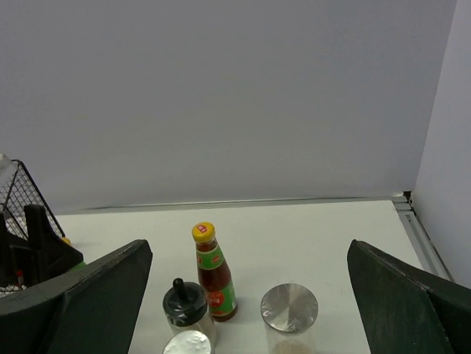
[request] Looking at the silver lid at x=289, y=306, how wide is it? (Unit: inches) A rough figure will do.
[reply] 3 in.
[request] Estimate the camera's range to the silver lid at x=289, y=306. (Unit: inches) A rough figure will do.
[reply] 15 in.
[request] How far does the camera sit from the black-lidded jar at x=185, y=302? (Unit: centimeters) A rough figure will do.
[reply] 46 cm.
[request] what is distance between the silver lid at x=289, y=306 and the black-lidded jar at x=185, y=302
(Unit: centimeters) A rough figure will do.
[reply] 16 cm.
